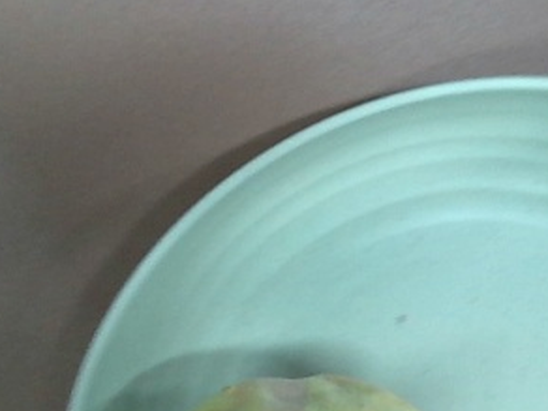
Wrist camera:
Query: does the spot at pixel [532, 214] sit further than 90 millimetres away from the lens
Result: Yes
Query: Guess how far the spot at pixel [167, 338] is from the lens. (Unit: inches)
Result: 7.8 inches
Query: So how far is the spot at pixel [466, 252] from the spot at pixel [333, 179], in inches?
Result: 1.7 inches
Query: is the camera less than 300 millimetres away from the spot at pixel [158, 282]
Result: Yes
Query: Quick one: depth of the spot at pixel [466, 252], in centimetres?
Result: 20.1 centimetres
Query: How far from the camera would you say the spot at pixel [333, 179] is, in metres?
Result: 0.191 metres
